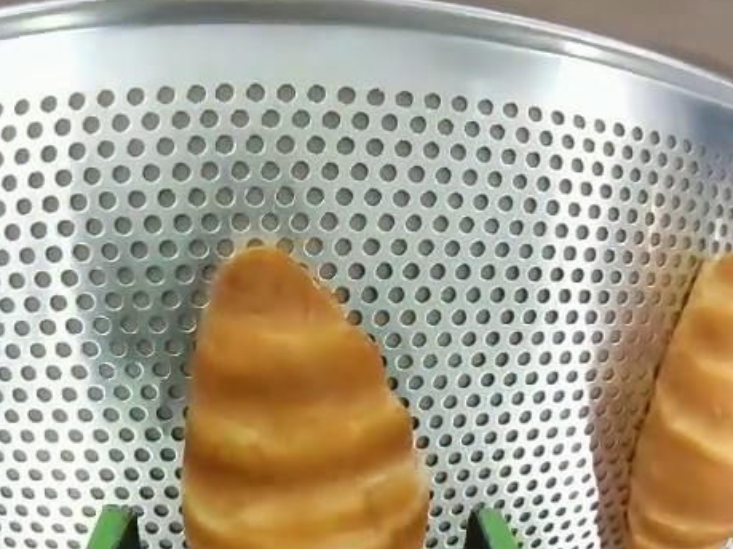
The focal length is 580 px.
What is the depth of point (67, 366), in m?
0.160
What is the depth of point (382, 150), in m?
0.151
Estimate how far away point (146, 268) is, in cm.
15.4
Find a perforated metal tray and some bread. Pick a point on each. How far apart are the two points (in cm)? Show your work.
Perforated metal tray: at (508, 187), depth ≈ 15.8 cm
Bread: at (305, 489), depth ≈ 13.4 cm
Difference across the image ≈ 10.1 cm
Depth difference = 15.8 - 13.4 = 2.4 cm
Total distance = √(difference across the image² + depth difference²) = √(10.1² + 2.4²) = 10.4 cm
